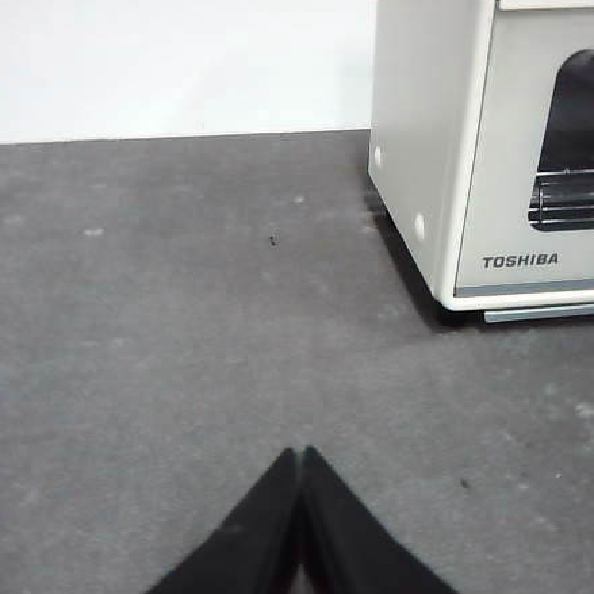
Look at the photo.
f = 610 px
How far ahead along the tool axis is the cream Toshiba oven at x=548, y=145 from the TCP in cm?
19.8
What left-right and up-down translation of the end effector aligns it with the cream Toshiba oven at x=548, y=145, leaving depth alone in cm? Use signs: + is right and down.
11.7, -4.4
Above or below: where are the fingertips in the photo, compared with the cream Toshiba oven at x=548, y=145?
below
